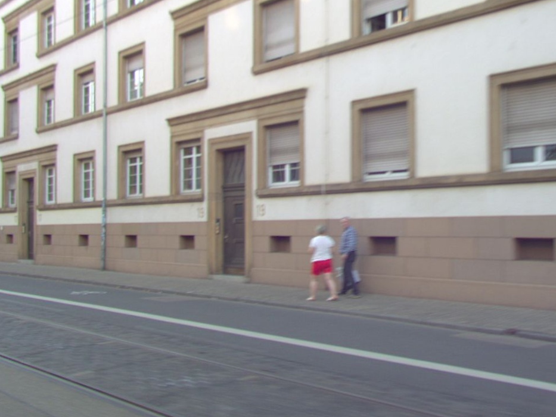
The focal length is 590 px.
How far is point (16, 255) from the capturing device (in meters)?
28.3

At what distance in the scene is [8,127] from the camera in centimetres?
2985

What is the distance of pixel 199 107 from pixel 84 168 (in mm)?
8483

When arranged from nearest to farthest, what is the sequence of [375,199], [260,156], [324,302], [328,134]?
[324,302] < [375,199] < [328,134] < [260,156]

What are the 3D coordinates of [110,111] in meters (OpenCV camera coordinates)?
(-5.73, -3.29, 21.86)

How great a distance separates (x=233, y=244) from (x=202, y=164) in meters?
2.48

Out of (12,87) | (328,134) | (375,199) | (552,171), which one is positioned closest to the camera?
(552,171)

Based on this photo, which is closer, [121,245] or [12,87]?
[121,245]

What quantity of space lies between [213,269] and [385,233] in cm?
629

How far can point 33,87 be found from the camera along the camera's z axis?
2742 cm

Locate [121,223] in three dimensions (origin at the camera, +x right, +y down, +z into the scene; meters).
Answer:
(-5.23, 0.50, 21.31)

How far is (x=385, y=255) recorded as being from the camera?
12.8 metres

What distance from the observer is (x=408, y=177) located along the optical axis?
12.5m

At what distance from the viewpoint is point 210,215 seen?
17.4 meters

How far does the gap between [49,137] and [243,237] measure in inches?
505

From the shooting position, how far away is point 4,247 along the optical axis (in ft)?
97.0

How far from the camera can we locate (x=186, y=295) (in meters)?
14.7

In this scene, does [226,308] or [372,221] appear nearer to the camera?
[226,308]

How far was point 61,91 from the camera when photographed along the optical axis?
25179mm

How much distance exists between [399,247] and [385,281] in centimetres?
79

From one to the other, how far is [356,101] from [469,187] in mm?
3531

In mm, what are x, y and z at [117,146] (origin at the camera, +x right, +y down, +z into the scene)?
(-5418, -2058, 21568)
